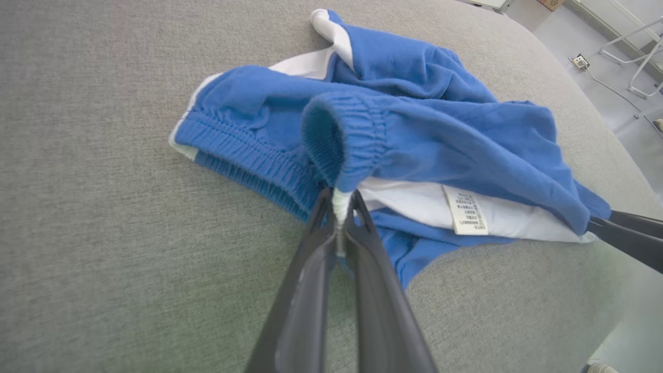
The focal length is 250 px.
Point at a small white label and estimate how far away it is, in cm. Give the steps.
Location: (470, 226)
Edge pixels: (460, 189), (472, 235)
Size in the image = sqrt((472 - 460)^2 + (235 - 189)^2) = 48 px
Physical size: about 2.9 cm
Depth = focal length * physical size / size in the image = 250 * 2.9 / 48 = 15.1 cm
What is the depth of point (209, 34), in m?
0.172
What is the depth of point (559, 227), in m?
0.199
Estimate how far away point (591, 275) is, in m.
0.214
